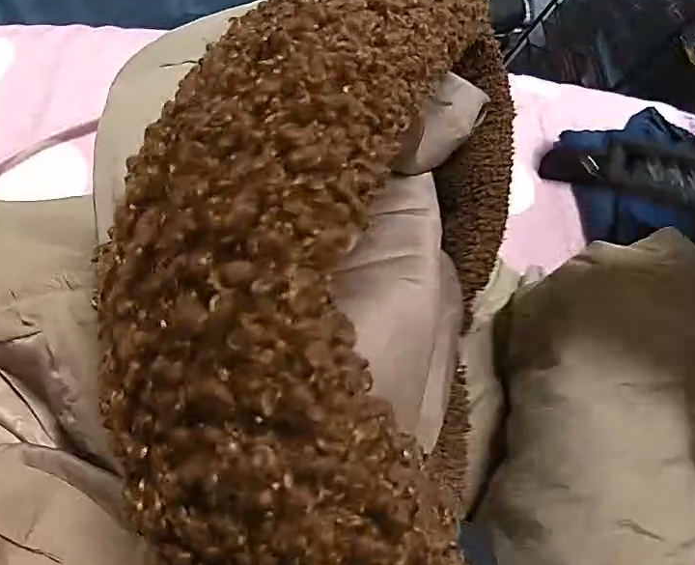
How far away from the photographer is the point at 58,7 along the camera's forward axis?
0.918 metres

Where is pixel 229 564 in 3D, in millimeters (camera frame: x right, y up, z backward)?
(-14, -32, -62)

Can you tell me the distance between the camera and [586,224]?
1.785 feet

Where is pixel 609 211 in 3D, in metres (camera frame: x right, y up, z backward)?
(0.251, 0.070, -0.527)

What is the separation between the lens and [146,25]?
96.0 centimetres

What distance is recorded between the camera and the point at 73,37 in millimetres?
455

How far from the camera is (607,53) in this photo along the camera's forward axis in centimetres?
115.3

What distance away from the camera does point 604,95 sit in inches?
26.32

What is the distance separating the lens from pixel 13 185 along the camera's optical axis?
0.363 meters

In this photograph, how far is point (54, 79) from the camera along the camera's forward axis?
0.424m

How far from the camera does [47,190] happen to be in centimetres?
36.9
